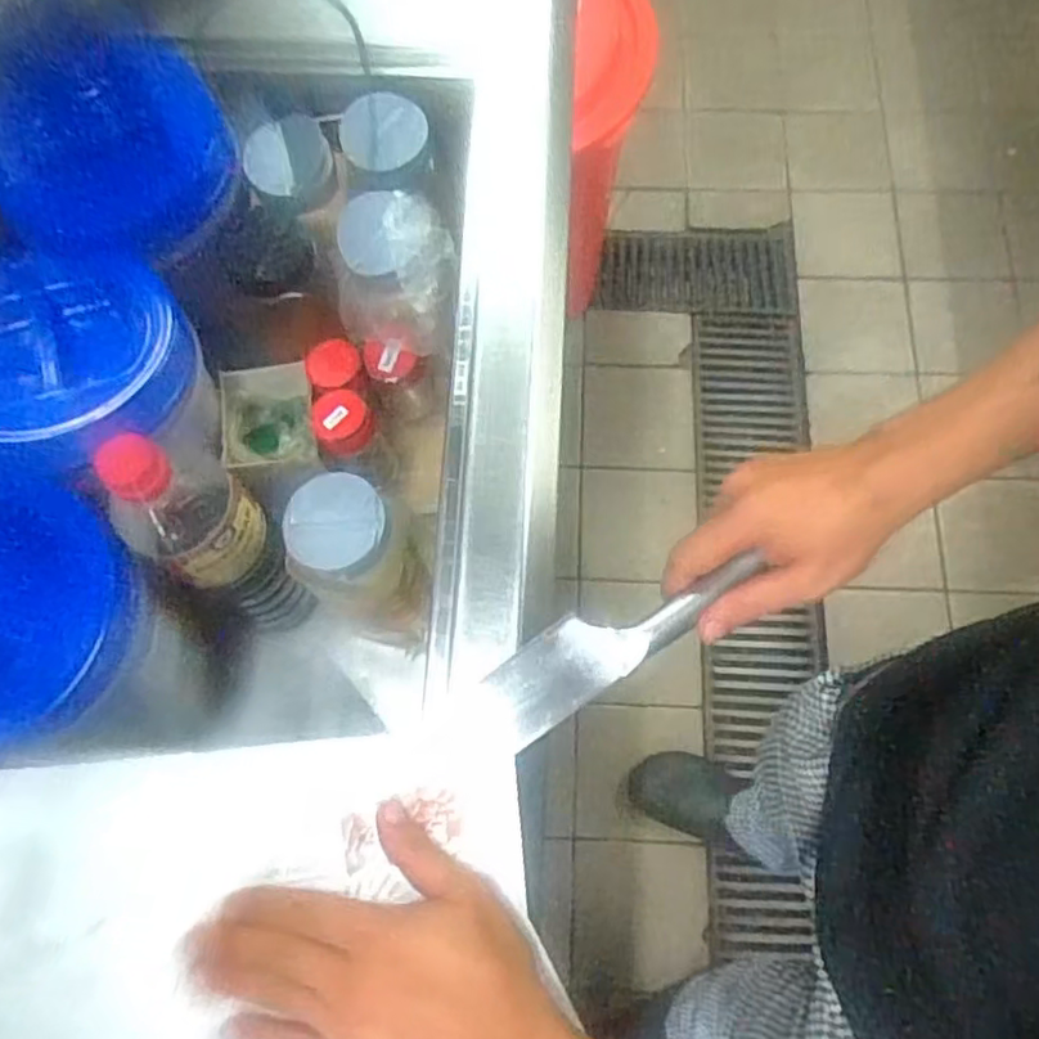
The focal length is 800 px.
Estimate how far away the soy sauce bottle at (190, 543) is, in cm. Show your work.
Edges: (93, 456), (313, 600)
True size: about 18.4 cm
Size in the image = sqrt((313 - 93)^2 + (600 - 456)^2) = 263 px
Distance from the camera = focal length * true size / size in the image = 800 * 18.4 / 263 = 56.0 cm
